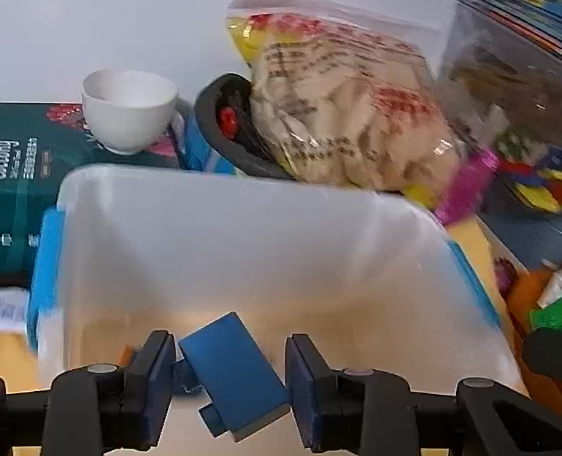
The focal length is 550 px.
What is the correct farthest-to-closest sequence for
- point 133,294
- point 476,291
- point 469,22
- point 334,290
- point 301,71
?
point 469,22 → point 301,71 → point 334,290 → point 133,294 → point 476,291

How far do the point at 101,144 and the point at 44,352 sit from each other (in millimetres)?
317

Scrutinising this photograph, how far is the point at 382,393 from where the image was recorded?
0.10 meters

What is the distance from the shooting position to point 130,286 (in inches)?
15.92

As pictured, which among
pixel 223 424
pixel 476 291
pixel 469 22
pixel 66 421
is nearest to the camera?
pixel 66 421

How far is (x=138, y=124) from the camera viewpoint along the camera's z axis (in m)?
0.49

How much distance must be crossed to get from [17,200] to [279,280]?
234mm

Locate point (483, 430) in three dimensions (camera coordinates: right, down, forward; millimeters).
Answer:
(34, 33, 81)

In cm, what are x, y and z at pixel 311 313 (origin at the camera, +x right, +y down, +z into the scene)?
(2.6, 7.3, 46.4)

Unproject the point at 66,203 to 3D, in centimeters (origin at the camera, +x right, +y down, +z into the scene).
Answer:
(-12.7, -1.5, 30.9)

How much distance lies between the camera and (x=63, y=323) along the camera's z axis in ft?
0.82

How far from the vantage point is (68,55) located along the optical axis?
1.837 feet

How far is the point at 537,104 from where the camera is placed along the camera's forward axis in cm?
52.7

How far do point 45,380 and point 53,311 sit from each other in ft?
0.13

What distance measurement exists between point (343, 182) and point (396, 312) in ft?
0.51

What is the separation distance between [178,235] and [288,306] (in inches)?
4.83

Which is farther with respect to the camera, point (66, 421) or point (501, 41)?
point (501, 41)

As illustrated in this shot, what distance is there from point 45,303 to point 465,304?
0.863 ft

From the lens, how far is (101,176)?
34.1cm

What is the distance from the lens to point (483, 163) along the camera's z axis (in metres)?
0.50

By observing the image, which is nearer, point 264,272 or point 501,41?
point 264,272

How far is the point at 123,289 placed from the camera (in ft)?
1.33

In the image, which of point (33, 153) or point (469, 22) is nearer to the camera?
point (33, 153)
